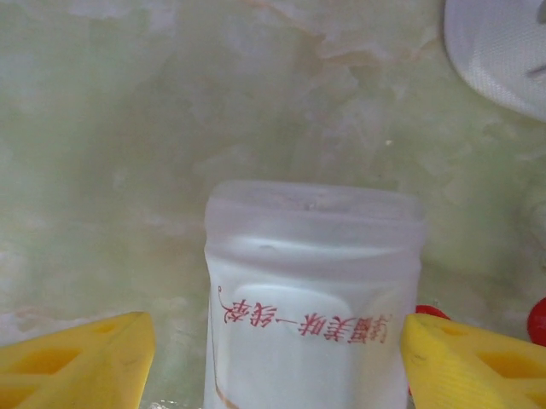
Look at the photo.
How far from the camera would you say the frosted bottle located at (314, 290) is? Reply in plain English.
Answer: The frosted bottle located at (314, 290) sits about 8.2 centimeters away.
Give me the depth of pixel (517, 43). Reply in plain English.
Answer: It's 12.0 centimeters away.
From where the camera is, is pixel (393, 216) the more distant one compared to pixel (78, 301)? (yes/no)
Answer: No
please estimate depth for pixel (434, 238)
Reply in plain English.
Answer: About 15.5 centimeters from the camera.
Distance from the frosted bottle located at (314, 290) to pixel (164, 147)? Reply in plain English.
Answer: Around 8.8 centimeters, point to point.
